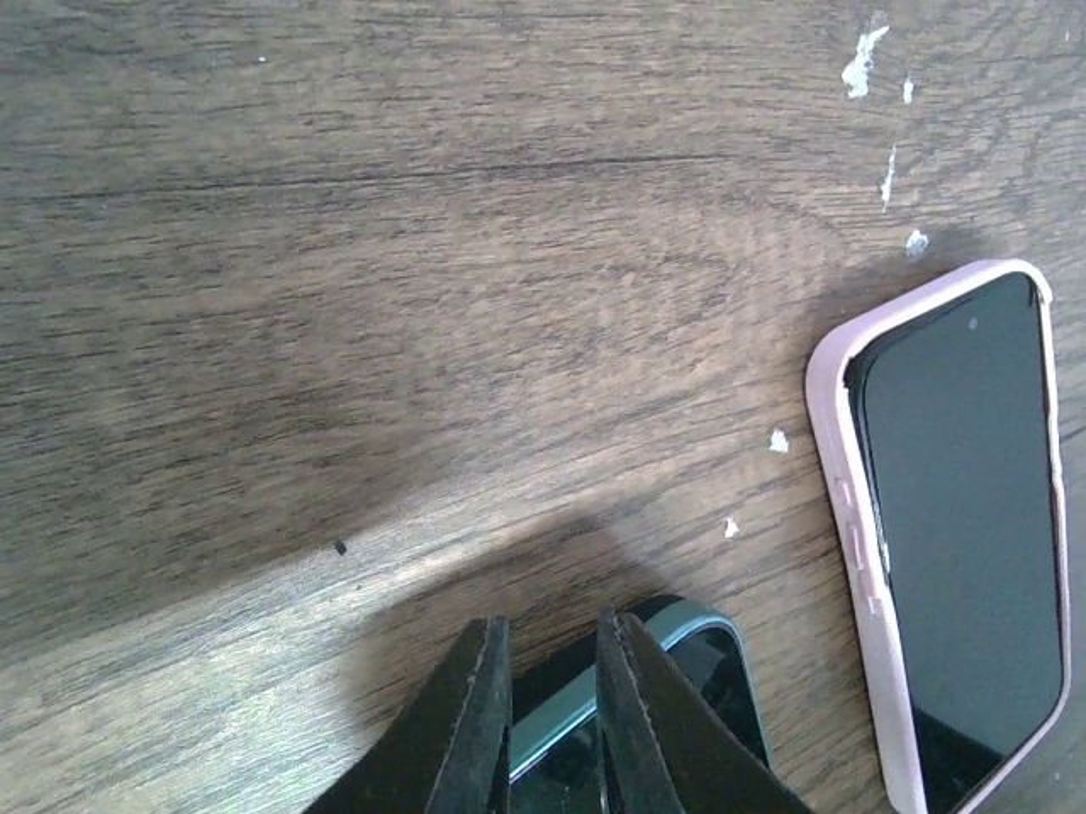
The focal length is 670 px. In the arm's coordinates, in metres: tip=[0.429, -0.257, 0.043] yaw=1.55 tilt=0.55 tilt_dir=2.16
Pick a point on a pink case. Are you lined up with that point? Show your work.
Pink case: at (827, 397)
Going straight down, the gripper lands at: (475, 579)
Gap right in the image ≈ 0.080 m
Gap up in the image ≈ 0.031 m
Image right, in the arm's axes = (cos(yaw), sin(yaw)) = (cos(1.55), sin(1.55)) = (0.021, 1.000)
Image up, in the arm's axes = (-sin(yaw), cos(yaw)) = (-1.000, 0.021)
Move = gap right × image right + gap up × image up = 0.080 × (0.021, 1.000) + 0.031 × (-1.000, 0.021) = (-0.029, 0.081) m
New position = tip + move = (0.429, -0.257) + (-0.029, 0.081) = (0.400, -0.176) m
Distance to move = √((-0.029)² + 0.081²) = 0.086 m
Lined up (within 0.02 m)? 0.086 ≥ 0.02, so no
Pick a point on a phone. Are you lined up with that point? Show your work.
Phone: at (934, 389)
Going straight down, the gripper lands at: (475, 579)
Gap right in the image ≈ 0.110 m
Gap up in the image ≈ 0.031 m
Image right, in the arm's axes = (cos(yaw), sin(yaw)) = (cos(1.55), sin(1.55)) = (0.021, 1.000)
Image up, in the arm's axes = (-sin(yaw), cos(yaw)) = (-1.000, 0.021)
Move = gap right × image right + gap up × image up = 0.110 × (0.021, 1.000) + 0.031 × (-1.000, 0.021) = (-0.029, 0.111) m
New position = tip + move = (0.429, -0.257) + (-0.029, 0.111) = (0.400, -0.146) m
Distance to move = √((-0.029)² + 0.111²) = 0.115 m
Lined up (within 0.02 m)? 0.115 ≥ 0.02, so no
